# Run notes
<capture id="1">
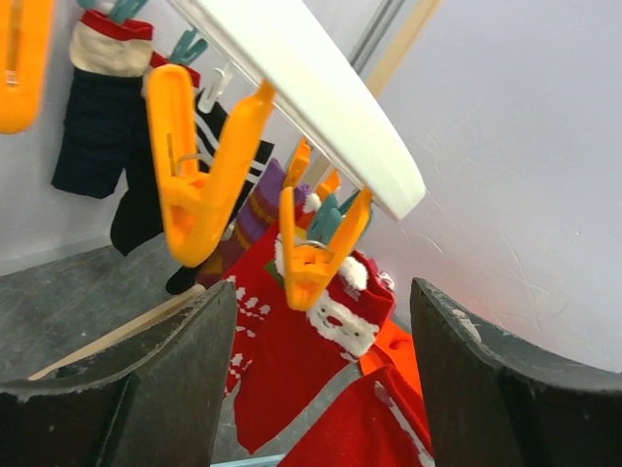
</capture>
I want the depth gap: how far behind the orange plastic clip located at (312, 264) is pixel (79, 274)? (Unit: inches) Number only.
17.4

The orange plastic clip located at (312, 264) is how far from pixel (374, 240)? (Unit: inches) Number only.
31.4

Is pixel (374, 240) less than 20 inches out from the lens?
nope

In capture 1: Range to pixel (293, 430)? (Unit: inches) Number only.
23.5

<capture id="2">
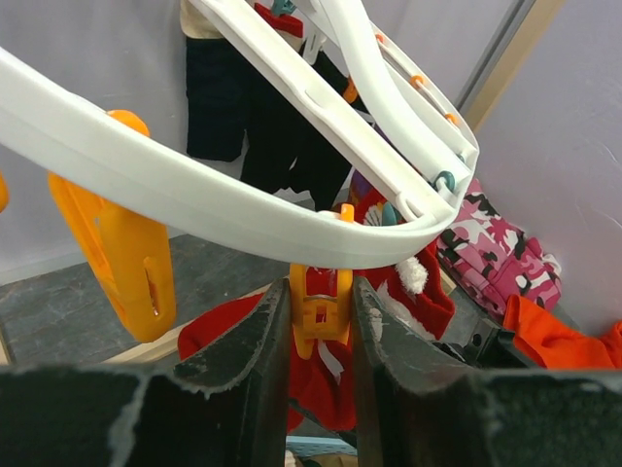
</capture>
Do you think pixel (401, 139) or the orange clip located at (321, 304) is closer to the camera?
orange clip located at (321, 304)

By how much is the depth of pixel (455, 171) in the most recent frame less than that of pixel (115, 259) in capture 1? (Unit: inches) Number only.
17.3

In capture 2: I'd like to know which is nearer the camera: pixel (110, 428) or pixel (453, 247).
pixel (110, 428)

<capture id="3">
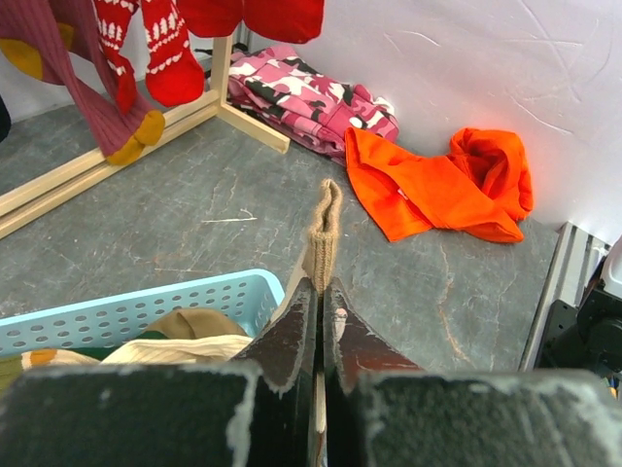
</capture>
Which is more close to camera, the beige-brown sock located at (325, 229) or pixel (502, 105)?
beige-brown sock located at (325, 229)

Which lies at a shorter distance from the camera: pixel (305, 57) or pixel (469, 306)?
pixel (469, 306)

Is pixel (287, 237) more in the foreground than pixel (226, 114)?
yep

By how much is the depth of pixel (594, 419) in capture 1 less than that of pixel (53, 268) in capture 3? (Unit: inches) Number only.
15.6

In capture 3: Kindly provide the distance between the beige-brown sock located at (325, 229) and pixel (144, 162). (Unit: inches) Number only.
20.0

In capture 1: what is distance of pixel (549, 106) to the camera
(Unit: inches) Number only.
27.4

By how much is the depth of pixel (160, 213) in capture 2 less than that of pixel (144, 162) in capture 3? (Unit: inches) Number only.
19.3

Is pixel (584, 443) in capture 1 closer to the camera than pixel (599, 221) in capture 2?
yep

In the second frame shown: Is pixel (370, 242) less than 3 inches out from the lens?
nope

